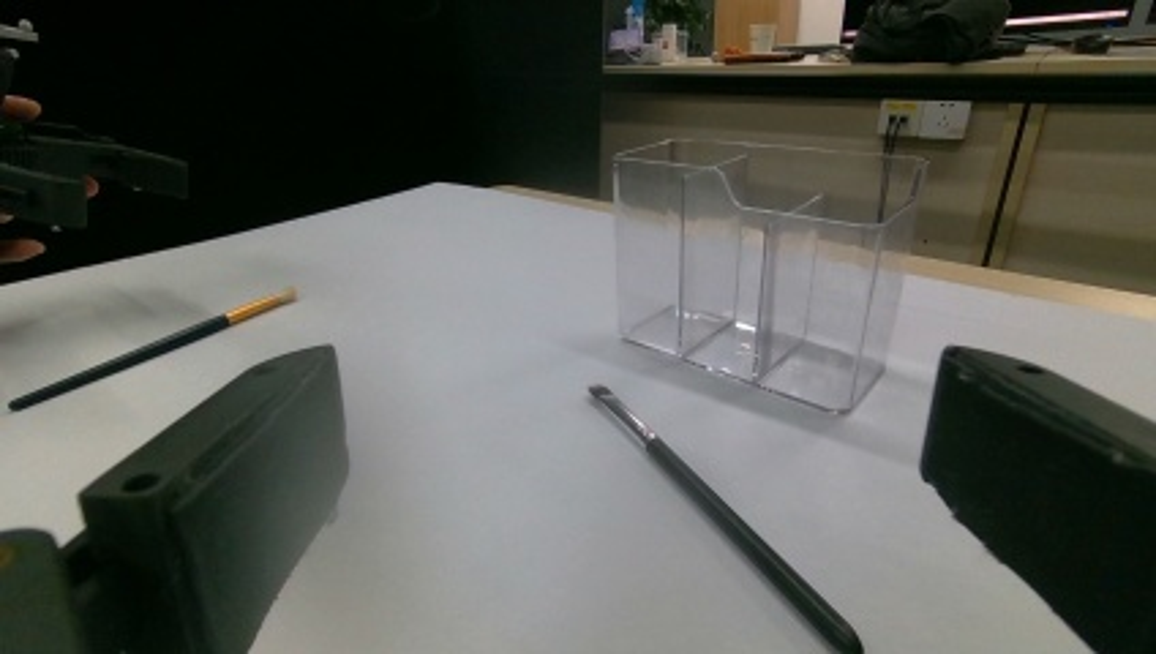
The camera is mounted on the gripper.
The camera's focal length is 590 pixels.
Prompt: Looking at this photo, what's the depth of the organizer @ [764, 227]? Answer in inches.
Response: About 9.6in.

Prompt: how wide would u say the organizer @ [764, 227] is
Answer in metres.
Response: The organizer @ [764, 227]: about 0.132m.

